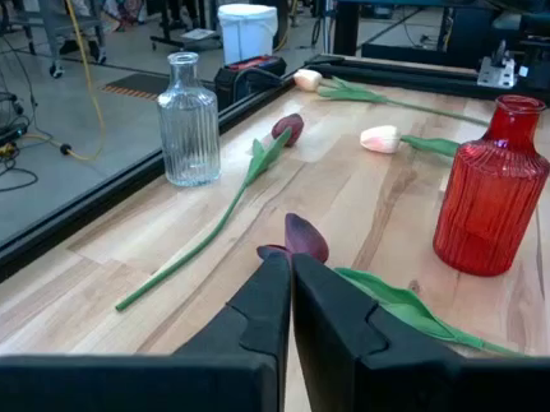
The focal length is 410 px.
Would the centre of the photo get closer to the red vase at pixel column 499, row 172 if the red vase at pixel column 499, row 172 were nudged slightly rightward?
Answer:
no
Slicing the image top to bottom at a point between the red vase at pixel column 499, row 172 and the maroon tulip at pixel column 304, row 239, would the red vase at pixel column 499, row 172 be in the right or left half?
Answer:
right
